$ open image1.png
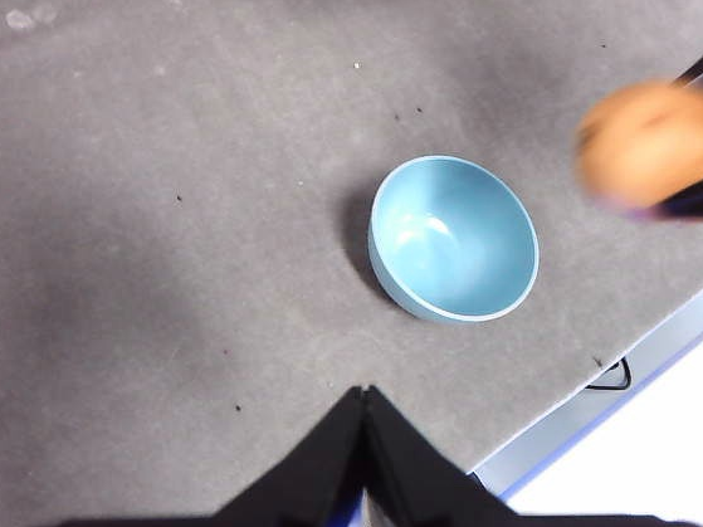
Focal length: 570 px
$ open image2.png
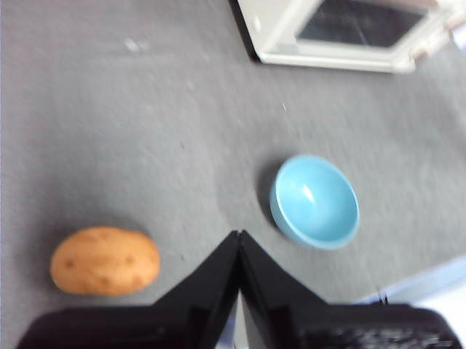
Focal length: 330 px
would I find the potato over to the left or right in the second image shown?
left

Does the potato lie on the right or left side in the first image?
right

